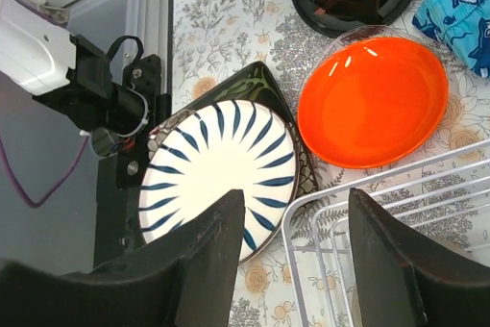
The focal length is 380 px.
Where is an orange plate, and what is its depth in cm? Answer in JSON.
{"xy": [372, 102], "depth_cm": 38.7}
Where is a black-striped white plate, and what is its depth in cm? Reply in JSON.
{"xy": [232, 145], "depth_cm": 43.6}
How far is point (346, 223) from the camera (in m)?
0.38
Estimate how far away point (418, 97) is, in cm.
36.5
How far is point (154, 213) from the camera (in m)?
0.43
